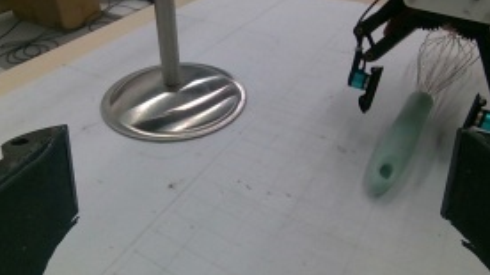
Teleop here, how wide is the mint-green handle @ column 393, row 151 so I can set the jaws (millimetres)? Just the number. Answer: 23
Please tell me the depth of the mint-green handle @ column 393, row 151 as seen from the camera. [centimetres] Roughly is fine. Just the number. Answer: 29
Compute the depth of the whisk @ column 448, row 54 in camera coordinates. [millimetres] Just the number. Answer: 472
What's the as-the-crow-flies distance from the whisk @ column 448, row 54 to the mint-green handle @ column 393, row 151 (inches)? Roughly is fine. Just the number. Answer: 10
